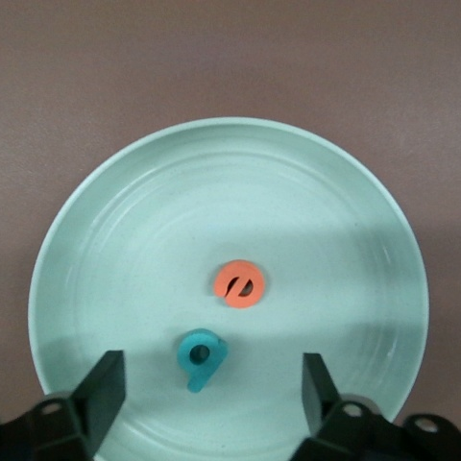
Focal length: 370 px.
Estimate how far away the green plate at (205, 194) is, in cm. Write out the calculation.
Real size ≈ 19.4 cm
Edges: (31, 289), (426, 289)
Apparent size = 426 − 31 = 395 px
Distance = focal length × real size ÷ apparent size = 370 × 19.4 ÷ 395 = 18.2 cm
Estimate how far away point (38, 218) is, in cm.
19.9
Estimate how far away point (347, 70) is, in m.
0.202
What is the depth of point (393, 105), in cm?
20.5
